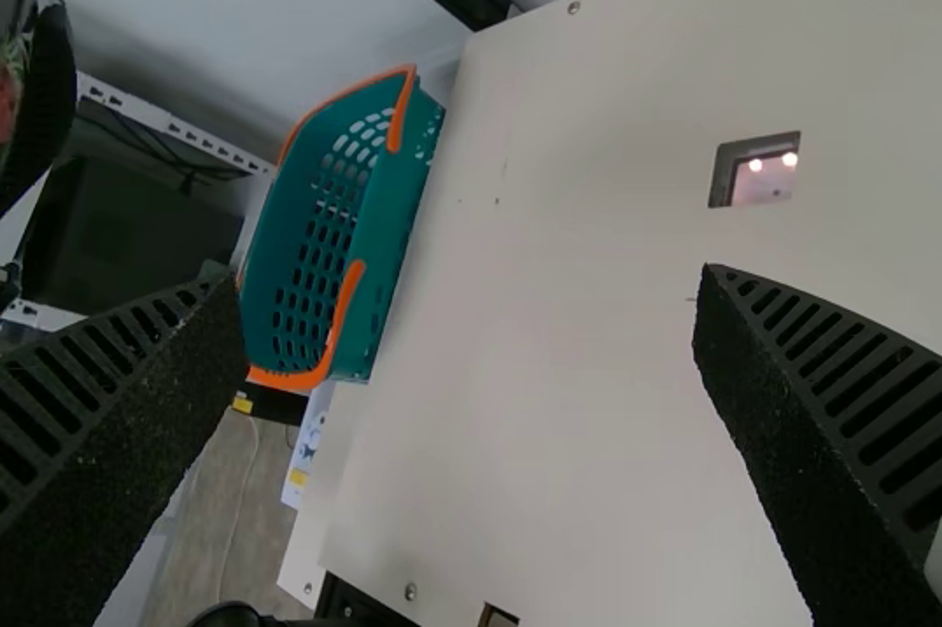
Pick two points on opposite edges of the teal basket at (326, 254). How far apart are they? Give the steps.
Physical size ≈ 39.6 cm
Opposite edges: (287, 390), (376, 78)
Apparent size = √((376 - 287)² + (390 - 78)²) = 324 px
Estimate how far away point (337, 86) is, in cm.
116.3
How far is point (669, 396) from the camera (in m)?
0.466
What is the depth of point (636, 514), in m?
0.456
